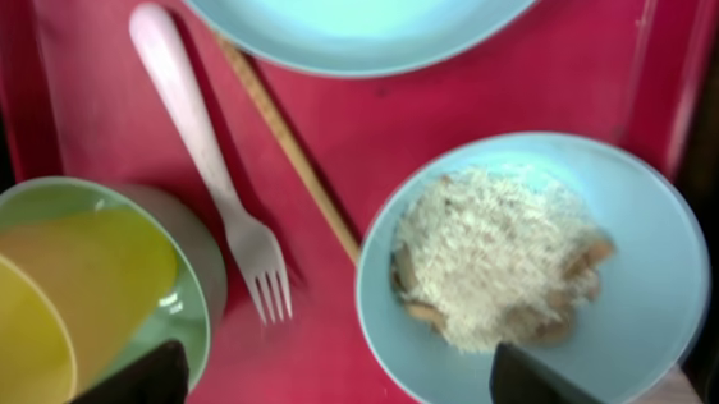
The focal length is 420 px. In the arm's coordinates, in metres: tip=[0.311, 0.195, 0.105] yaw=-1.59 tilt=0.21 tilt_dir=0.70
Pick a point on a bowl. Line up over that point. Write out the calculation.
Bowl: pixel (628, 341)
Where the gripper would land: (365, 250)
Gap right in the picture ≈ 0.108 m
Gap up in the picture ≈ -0.038 m
Picture right, in the arm's axes = (cos(yaw), sin(yaw)) = (cos(-1.59), sin(-1.59)) = (-0.019, -1.000)
Picture up, in the arm's axes = (-sin(yaw), cos(yaw)) = (1.000, -0.019)
Move = gap right × picture right + gap up × picture up = 0.108 × (-0.019, -1.000) + (-0.038) × (1.000, -0.019) = (-0.040, -0.107) m
Target = tip + move = (0.311, 0.195) + (-0.040, -0.107) = (0.271, 0.088) m
Length of the move = √((-0.040)² + (-0.107)²) = 0.114 m
Already lined up (within 0.02 m)? 0.114 ≥ 0.02, so no
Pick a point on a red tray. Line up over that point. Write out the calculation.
Red tray: pixel (589, 70)
Where the gripper would land: (365, 250)
Gap right in the picture ≈ 0.088 m
Gap up in the picture ≈ 0.070 m
Picture right, in the arm's axes = (cos(yaw), sin(yaw)) = (cos(-1.59), sin(-1.59)) = (-0.019, -1.000)
Picture up, in the arm's axes = (-sin(yaw), cos(yaw)) = (1.000, -0.019)
Move = gap right × picture right + gap up × picture up = 0.088 × (-0.019, -1.000) + 0.070 × (1.000, -0.019) = (0.068, -0.089) m
Target = tip + move = (0.311, 0.195) + (0.068, -0.089) = (0.379, 0.106) m
Length of the move = √(0.068² + (-0.089)²) = 0.112 m
Already lined up (within 0.02 m)? 0.112 ≥ 0.02, so no
